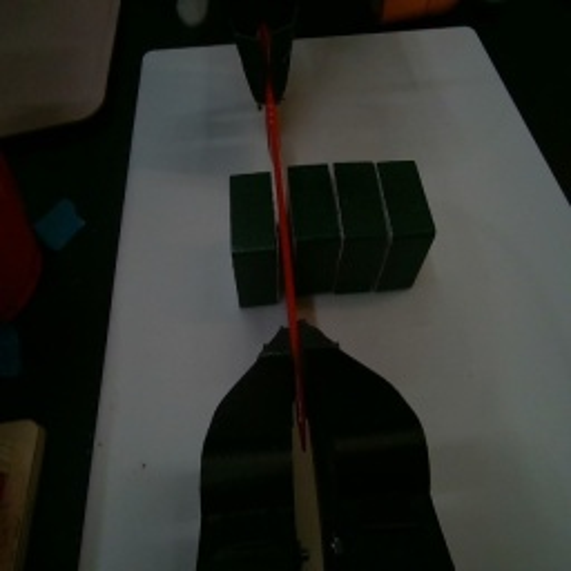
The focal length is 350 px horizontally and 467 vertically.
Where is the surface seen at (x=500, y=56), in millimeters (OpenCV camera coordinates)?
(188, -154, 297)

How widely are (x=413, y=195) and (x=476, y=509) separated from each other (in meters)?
0.116

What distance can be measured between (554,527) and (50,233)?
30.1 centimetres

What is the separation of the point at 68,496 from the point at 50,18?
326 mm

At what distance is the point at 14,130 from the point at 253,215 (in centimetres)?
20.9

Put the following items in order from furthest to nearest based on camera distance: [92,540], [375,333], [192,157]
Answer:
[192,157], [375,333], [92,540]

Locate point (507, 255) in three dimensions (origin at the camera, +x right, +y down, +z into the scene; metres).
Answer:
(0.141, -0.017, 0.216)

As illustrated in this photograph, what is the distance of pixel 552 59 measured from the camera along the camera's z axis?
0.298m

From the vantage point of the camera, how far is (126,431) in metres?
0.171

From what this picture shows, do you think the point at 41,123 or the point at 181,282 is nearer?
the point at 181,282

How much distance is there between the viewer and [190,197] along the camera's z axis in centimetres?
22.9

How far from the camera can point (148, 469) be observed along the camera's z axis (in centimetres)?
16.4

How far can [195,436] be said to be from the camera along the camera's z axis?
170 millimetres

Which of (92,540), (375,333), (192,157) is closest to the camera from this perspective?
(92,540)

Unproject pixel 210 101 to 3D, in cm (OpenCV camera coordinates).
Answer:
(-5.8, -11.0, 26.6)

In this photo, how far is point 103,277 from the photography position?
20.5 centimetres

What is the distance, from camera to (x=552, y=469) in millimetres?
167

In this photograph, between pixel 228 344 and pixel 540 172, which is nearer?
pixel 228 344

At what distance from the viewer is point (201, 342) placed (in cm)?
19.0

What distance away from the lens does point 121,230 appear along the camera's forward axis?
218 mm

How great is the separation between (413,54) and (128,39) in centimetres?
24.9

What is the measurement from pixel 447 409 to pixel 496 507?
3.8 centimetres

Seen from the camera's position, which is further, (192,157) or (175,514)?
(192,157)
